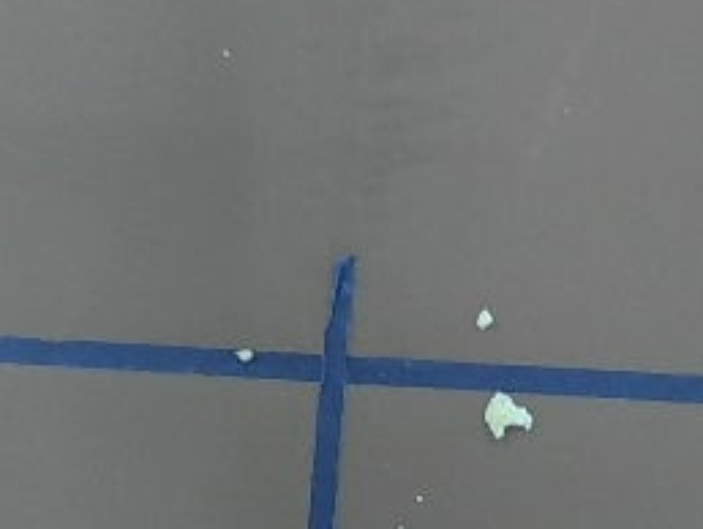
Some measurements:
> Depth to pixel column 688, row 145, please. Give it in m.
0.437 m
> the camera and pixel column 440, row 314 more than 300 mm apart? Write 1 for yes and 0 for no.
1
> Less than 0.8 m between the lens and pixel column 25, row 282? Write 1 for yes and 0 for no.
1
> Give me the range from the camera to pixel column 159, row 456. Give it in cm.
45.6 cm
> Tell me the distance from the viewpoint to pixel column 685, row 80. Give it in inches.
17.4 in
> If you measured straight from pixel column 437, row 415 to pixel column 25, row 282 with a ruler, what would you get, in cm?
15.7 cm
